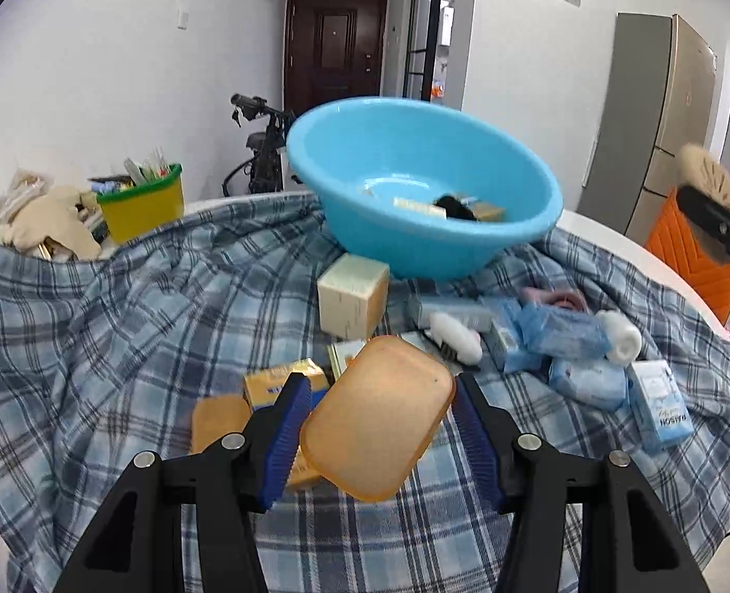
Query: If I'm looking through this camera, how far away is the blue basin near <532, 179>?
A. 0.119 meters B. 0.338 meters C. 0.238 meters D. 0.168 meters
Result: B
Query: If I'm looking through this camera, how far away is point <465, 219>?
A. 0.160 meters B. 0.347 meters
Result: B
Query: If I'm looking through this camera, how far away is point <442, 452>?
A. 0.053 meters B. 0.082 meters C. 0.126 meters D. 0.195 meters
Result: D
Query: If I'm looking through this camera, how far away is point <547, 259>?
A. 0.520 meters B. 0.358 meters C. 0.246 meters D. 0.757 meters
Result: B
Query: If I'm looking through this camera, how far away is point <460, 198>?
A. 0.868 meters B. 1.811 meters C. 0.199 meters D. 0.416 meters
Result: D
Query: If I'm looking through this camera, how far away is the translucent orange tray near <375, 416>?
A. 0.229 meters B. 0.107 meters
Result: B
